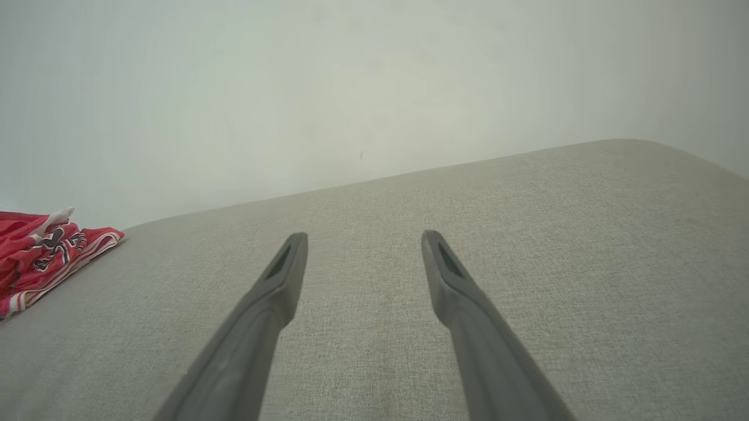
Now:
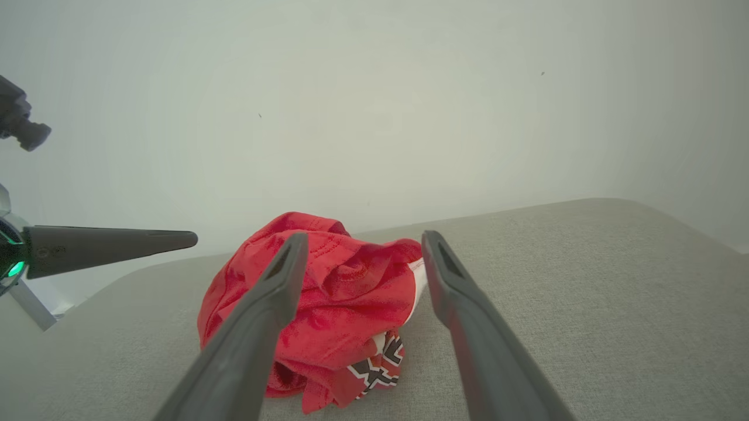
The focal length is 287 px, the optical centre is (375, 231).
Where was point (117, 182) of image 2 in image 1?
[93, 137]
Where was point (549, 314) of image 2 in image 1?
[566, 253]
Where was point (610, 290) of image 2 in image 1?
[636, 227]
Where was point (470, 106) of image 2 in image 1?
[476, 36]
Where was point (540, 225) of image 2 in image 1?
[554, 165]
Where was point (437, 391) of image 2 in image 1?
[439, 336]
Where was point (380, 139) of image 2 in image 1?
[374, 77]
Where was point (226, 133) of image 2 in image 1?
[203, 75]
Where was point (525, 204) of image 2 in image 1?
[534, 151]
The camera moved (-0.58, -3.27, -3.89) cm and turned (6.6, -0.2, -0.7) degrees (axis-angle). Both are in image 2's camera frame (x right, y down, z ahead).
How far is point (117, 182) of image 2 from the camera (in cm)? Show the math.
Same point in image 1: (93, 137)
Lens distortion: too large to triangulate
Depth ≈ 76.3 cm
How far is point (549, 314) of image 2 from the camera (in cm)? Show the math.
Same point in image 1: (566, 253)
Lens distortion: small
With the camera's turn undone = (566, 253) rotated by (-6.6, 0.2, 0.7) degrees = (570, 289)
Disparity in y = 289 - 314 = -25 px
Pixels from centre = 289 - 231 = 58 px
Depth = (focal length × move down - pixels from centre × move ahead) / disparity = (287 × (-3.27) - 58 × (-3.89)) / (-25) = (-938.49 - (-225.62)) / (-25) = -712.87 / (-25) = 28.5 cm
